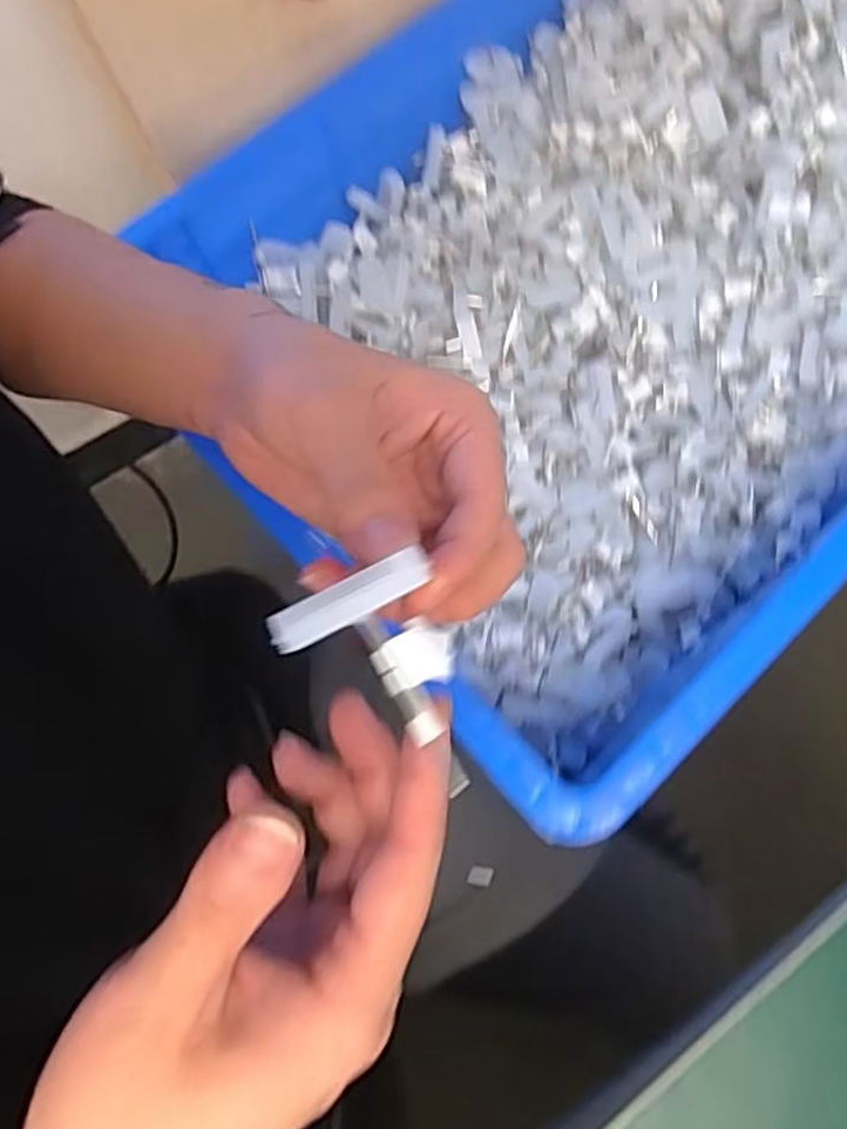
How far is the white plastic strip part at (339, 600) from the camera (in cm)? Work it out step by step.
Edge pixels: (270, 641), (429, 562)
Physical size ~ 4.6 cm
Size in the image = sqrt((429 - 270)**2 + (641 - 562)**2) = 178 px
Focal length ~ 770 px
Distance = focal length * physical size / size in the image = 770 * 4.6 / 178 = 19.9 cm
